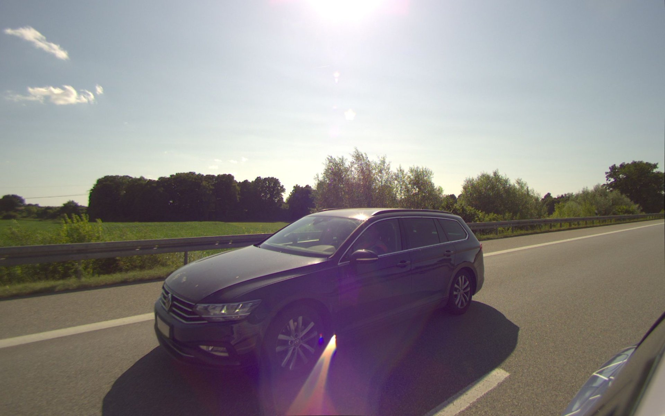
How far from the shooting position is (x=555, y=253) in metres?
11.0

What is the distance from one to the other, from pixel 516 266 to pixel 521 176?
31.8 meters

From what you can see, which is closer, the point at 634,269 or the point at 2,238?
the point at 634,269

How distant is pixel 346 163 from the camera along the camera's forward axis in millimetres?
20922

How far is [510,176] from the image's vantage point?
1220 inches

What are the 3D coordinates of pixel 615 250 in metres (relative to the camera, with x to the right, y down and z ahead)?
(9.75, 1.52, 11.67)

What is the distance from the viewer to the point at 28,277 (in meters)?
7.97

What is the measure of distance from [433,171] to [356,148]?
315 inches

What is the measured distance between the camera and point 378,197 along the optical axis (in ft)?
65.4

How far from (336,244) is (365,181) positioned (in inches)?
640

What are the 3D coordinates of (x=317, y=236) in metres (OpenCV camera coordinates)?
(-0.16, 0.45, 4.97)

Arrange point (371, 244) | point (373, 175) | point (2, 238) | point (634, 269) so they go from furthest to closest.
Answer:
point (373, 175), point (2, 238), point (634, 269), point (371, 244)

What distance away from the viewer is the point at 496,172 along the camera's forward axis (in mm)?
31990

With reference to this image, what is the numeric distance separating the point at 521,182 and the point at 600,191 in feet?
79.7

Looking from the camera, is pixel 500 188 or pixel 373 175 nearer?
pixel 373 175

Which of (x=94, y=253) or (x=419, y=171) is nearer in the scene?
(x=94, y=253)

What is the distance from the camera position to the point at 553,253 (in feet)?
35.6

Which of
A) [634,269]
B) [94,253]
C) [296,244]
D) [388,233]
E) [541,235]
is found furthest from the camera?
[541,235]

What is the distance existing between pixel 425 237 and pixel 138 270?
8.27m

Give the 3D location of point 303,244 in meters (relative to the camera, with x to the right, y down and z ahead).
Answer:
(-0.34, 0.54, 4.80)

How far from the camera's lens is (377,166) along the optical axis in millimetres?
20144

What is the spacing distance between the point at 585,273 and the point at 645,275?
117 cm

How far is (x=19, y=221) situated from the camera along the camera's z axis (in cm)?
863
